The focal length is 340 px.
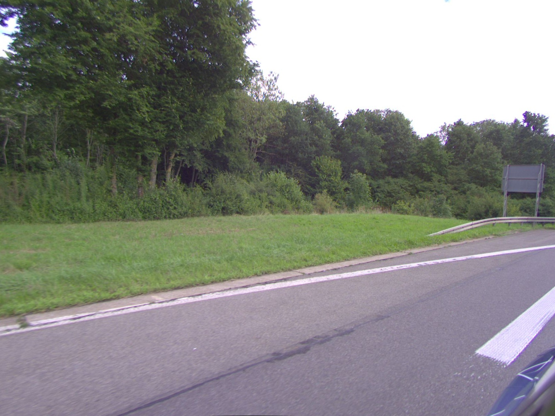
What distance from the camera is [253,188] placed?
21.3m

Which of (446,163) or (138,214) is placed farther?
(446,163)

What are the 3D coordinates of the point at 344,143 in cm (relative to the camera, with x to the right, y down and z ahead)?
(1051, -982, 5507)

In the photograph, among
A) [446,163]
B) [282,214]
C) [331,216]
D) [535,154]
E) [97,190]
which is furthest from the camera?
[535,154]

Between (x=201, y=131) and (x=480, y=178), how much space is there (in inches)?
2058

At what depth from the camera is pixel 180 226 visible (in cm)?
1336

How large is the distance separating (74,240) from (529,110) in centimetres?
7521

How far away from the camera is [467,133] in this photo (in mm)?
62541

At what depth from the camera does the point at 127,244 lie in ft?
29.2

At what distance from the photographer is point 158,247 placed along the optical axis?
8.82 m

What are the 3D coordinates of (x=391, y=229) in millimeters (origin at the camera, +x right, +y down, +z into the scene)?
(5223, 955, 16269)

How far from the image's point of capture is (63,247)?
8.20 meters

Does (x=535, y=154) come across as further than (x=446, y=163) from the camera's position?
Yes

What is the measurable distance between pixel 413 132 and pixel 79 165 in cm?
5140

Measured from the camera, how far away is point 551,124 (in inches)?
2420

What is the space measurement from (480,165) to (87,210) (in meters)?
56.4

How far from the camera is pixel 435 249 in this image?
11715mm

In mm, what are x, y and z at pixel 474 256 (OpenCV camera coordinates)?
(5625, 1334, 10328)

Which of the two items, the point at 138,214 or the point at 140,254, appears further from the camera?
the point at 138,214

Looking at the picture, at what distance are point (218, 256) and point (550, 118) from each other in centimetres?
7376

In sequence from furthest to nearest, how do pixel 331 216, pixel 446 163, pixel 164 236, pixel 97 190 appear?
pixel 446 163 → pixel 331 216 → pixel 97 190 → pixel 164 236

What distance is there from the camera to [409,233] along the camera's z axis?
14.5 meters

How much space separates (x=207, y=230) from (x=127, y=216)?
4293mm
